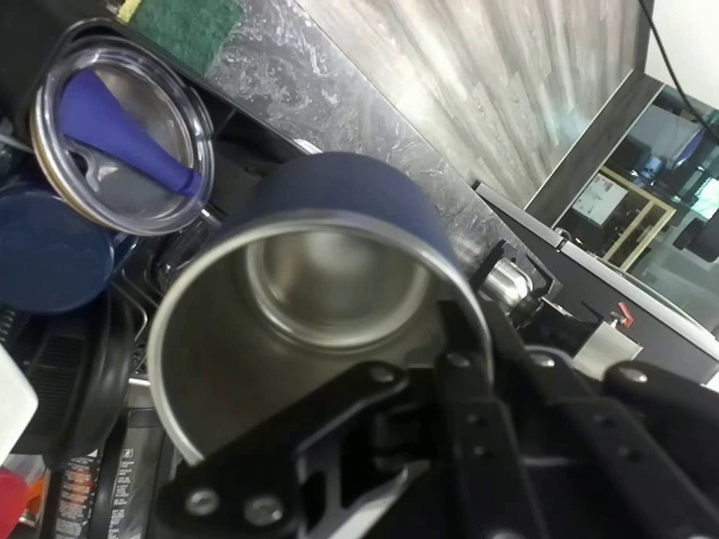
Q1. how far the surface at (x=245, y=367) from the surface at (x=99, y=22)
Answer in mm. Leave out the unit.
A1. 149

Q2. What's nearer the camera in this picture, the surface at (x=120, y=144) or the surface at (x=652, y=262)?
A2. surface at (x=120, y=144)

Q3. Next, the distance between the surface at (x=637, y=198) and the surface at (x=99, y=78). Answer in mm. Leave out the unit.
A3. 5109

Q4. Can you estimate how far the surface at (x=120, y=144) is from the surface at (x=652, y=262)? Answer in mm. Leave out the unit.
A4. 5216

Q5. Given 520 millimeters, is the surface at (x=99, y=78) nearer the camera than that?
A5. yes

Q6. What's the distance from my viewpoint to the surface at (x=365, y=510)? Answer in mm. Leave out the unit.
A6. 114

